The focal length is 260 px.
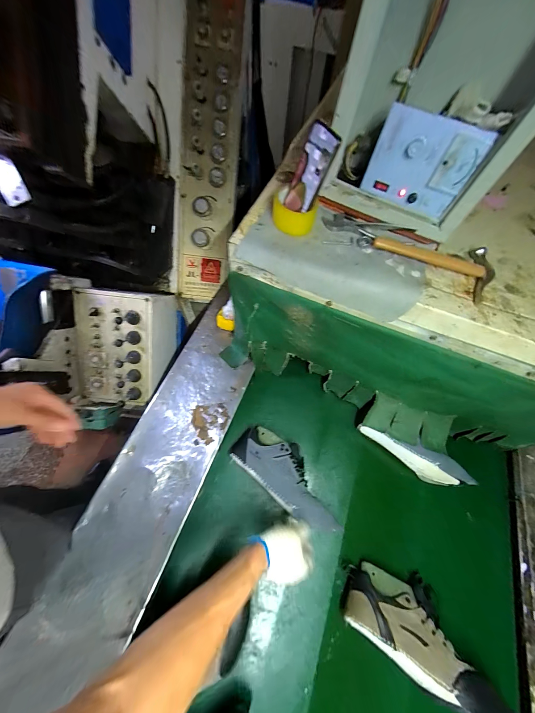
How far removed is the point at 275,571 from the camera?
47.1 cm

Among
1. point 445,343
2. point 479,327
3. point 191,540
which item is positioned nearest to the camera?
point 479,327

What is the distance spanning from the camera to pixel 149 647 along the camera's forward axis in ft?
0.998

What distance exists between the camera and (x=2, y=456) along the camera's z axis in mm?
1269

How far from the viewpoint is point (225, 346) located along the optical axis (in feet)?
2.641

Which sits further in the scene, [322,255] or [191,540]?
[191,540]

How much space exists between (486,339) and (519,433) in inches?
15.42

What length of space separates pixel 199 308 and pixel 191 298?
6.0 centimetres

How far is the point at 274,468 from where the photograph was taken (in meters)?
0.626

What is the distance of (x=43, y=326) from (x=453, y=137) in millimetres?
1066

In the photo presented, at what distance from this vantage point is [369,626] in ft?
1.686

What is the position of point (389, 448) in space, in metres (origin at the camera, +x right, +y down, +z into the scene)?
(0.335, 0.253, 0.705)

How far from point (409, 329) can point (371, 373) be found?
0.184 m

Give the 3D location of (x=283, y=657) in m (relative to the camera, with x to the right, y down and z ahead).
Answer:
(0.034, 0.639, 0.544)

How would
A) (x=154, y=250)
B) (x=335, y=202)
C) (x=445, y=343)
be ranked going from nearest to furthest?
1. (x=445, y=343)
2. (x=335, y=202)
3. (x=154, y=250)

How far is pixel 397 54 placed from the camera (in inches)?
16.79

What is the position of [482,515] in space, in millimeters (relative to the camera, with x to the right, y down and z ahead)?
(563, 415, 669)

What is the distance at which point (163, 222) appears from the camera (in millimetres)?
866

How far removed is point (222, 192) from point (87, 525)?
103.7 cm

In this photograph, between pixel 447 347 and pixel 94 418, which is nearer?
pixel 447 347

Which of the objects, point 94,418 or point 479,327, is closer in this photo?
point 479,327

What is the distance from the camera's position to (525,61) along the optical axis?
41.8 centimetres

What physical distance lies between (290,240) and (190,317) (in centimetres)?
68.5
